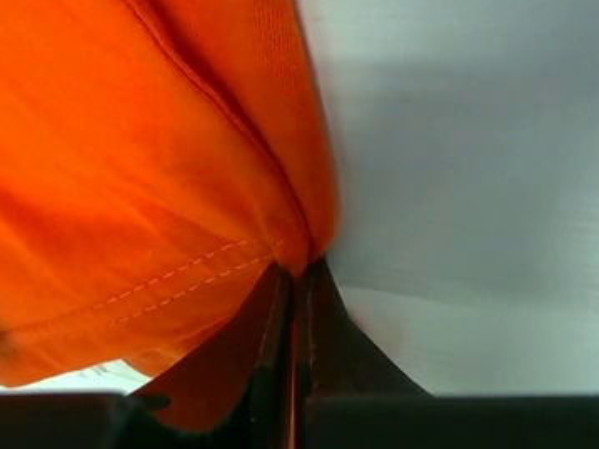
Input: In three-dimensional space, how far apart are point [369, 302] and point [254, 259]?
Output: 28 millimeters
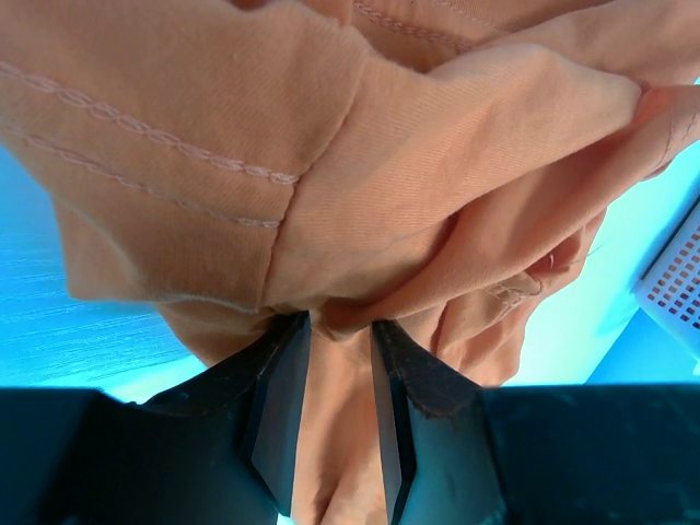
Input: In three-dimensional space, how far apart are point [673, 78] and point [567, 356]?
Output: 421 millimeters
